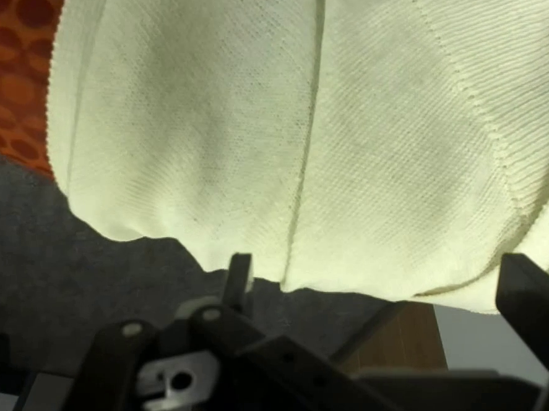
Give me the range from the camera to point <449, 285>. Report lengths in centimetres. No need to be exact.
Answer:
Depth: 22 centimetres.
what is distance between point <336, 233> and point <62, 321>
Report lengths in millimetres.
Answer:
Roughly 2347 millimetres in a straight line.
